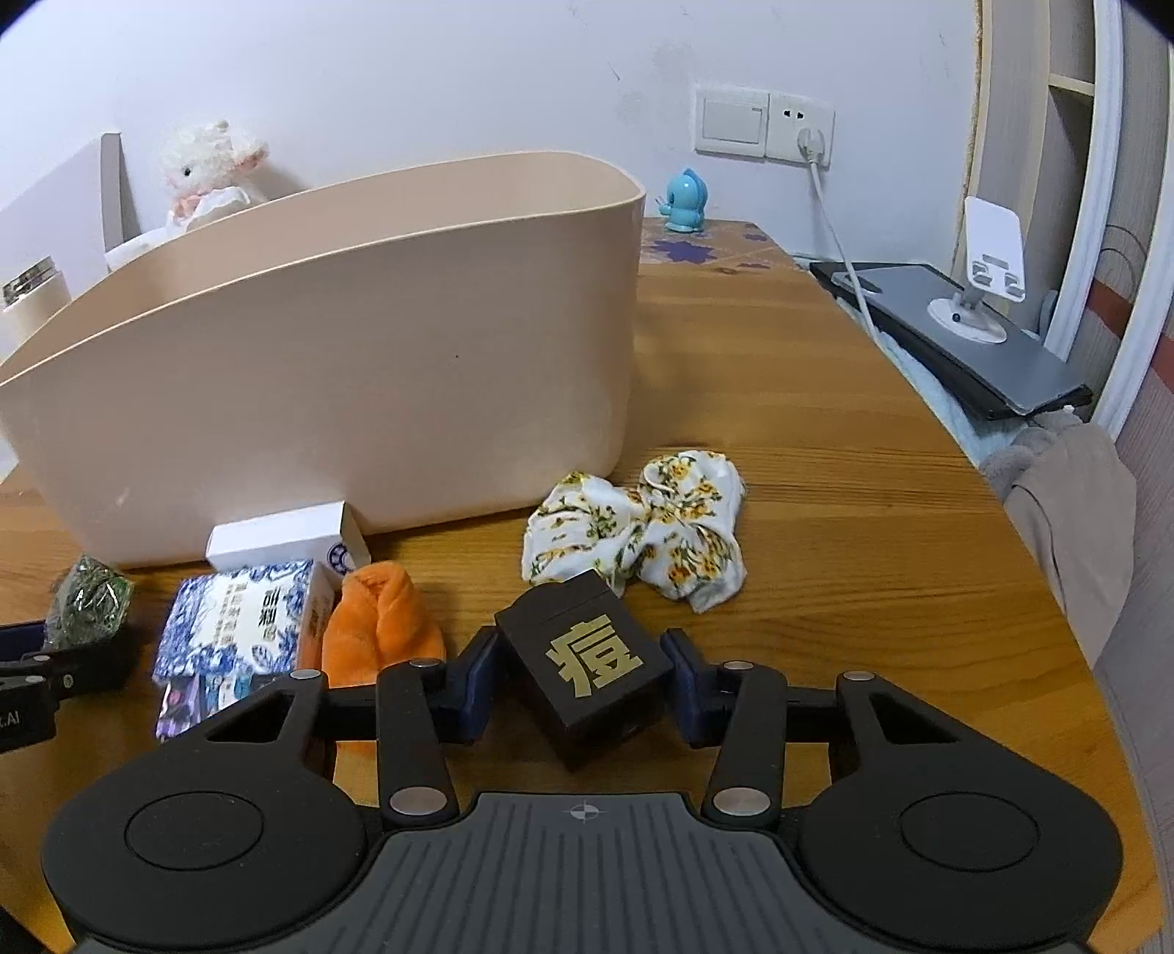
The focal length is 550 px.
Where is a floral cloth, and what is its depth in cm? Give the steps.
Pixel: (666, 531)
Edge pixels: (541, 504), (734, 537)
Size in pixels = √((734 − 541)² + (537 − 504)²) = 196 px
Physical size ≈ 6.8 cm
Depth = focal length × physical size ÷ size in pixels = 550 × 6.8 ÷ 196 = 19.1 cm
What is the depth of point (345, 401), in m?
0.154
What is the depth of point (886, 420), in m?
0.264
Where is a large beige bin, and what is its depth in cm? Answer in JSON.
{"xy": [413, 346], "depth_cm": 14.7}
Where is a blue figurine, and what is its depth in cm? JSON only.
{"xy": [687, 190], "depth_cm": 49.5}
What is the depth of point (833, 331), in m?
0.347
